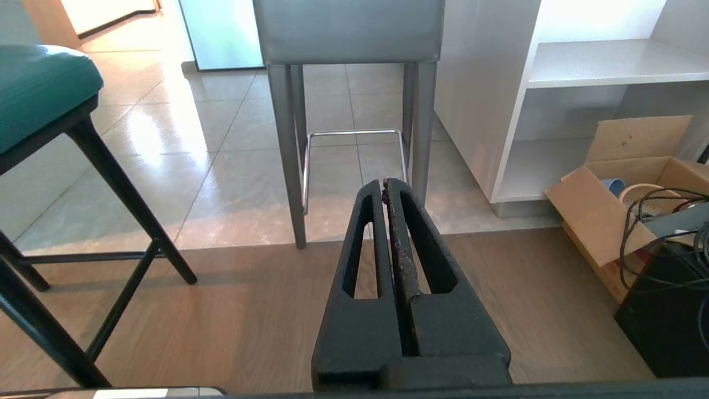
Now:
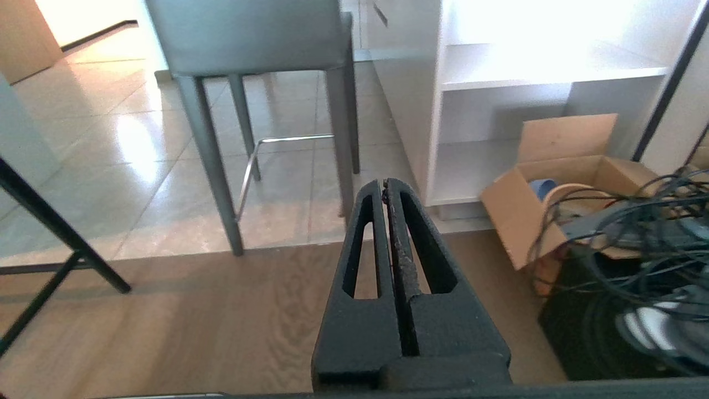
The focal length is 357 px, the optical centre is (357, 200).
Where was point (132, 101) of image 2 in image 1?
[159, 91]
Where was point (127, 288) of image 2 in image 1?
[194, 279]
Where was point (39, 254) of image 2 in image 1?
[95, 242]
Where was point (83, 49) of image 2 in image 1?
[97, 37]
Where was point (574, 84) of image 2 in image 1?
[629, 86]
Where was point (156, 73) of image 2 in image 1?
[183, 64]
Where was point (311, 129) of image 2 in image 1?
[350, 124]
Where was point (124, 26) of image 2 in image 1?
[136, 16]
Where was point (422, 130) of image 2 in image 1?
[491, 127]
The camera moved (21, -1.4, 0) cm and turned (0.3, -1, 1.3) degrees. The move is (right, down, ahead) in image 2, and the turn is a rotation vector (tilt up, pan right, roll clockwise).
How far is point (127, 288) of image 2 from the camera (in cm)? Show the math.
In image 1: (194, 279)
Lens distortion: small
Without the rotation = (194, 279) rotated by (-0.3, 1, -1.3) degrees = (203, 284)
Disparity in x = 203 - 127 = 76 px
Pixels from centre = 203 - 357 = -154 px
Depth = (focal length * move right - pixels from centre * move ahead) / disparity = (357 * 21 - (-154) * 0) / 76 = (7497 - 0) / 76 = 7497 / 76 = 98.6 cm
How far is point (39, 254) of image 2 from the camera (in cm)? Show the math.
In image 1: (95, 242)
Lens distortion: small
Without the rotation = (95, 242) rotated by (-0.3, 1, -1.3) degrees = (105, 249)
Disparity in x = 105 - 39 = 66 px
Pixels from centre = 105 - 357 = -252 px
Depth = (focal length * move right - pixels from centre * move ahead) / disparity = (357 * 21 - (-252) * 0) / 66 = (7497 - 0) / 66 = 7497 / 66 = 113.6 cm
